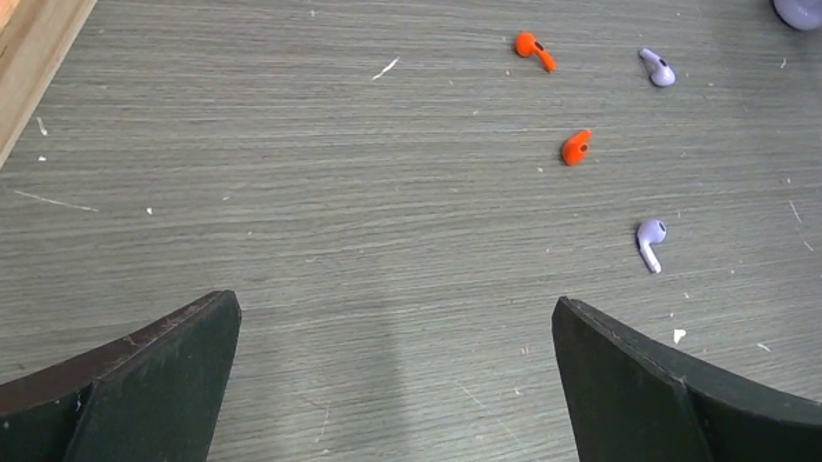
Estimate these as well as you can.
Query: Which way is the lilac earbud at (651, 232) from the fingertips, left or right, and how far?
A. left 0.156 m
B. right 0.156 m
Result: B
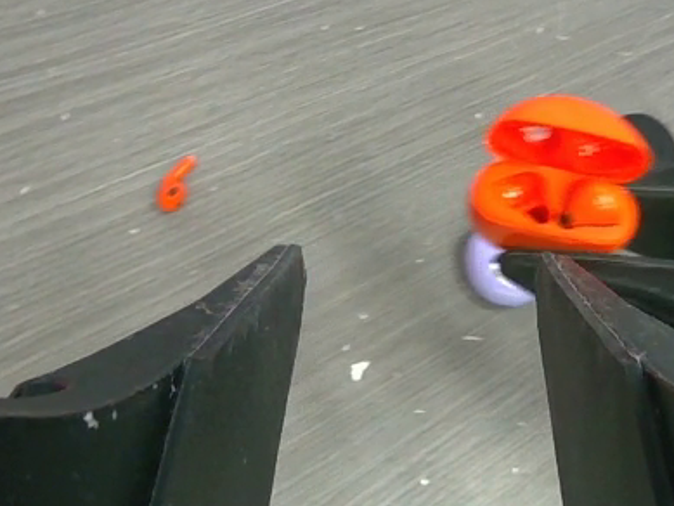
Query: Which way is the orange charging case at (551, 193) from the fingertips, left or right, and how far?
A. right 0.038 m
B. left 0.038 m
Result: A
